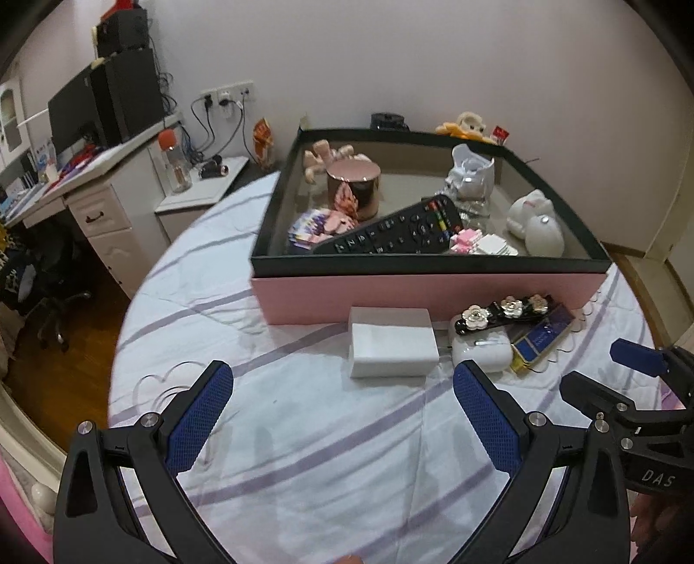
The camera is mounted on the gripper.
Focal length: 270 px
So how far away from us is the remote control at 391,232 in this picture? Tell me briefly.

Maybe 19.1 cm.

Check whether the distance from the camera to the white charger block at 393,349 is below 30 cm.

Yes.

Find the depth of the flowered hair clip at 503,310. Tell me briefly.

About 14.4 cm from the camera.

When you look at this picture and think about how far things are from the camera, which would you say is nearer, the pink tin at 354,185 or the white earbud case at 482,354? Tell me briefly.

The white earbud case, by the look of it.

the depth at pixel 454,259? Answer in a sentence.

It's roughly 13.6 cm from the lens.

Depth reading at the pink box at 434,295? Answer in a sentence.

The pink box at 434,295 sits about 15.3 cm away.

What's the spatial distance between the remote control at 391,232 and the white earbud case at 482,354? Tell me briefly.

approx 10.6 cm

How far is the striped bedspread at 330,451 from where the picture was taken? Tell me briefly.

About 12.0 cm from the camera.

